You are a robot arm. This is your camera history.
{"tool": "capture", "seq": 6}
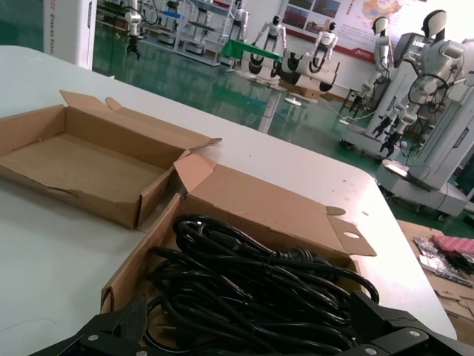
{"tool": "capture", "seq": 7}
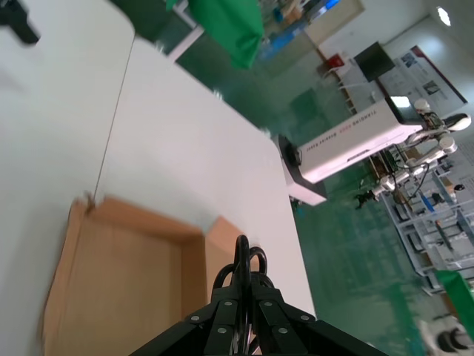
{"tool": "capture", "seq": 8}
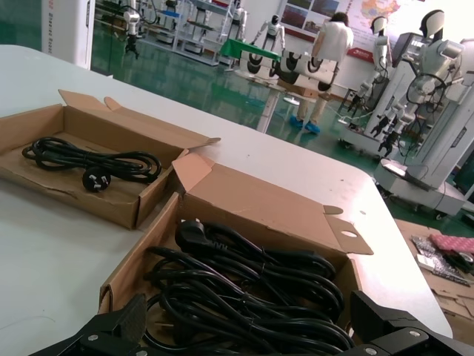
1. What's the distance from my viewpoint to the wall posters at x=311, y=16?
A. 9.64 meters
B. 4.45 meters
B
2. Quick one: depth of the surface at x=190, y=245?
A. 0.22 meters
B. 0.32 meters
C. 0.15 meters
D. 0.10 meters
B
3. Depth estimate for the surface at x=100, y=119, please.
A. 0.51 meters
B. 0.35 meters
A
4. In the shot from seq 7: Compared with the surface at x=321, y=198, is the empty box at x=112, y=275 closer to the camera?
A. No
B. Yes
B
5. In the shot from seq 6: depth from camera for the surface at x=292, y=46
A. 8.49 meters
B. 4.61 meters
B
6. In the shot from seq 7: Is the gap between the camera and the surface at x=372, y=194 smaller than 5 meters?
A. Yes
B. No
A
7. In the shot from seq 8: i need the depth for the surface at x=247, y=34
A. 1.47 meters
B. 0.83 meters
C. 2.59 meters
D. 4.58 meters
D
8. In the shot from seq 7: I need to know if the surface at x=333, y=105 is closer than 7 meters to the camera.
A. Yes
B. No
A
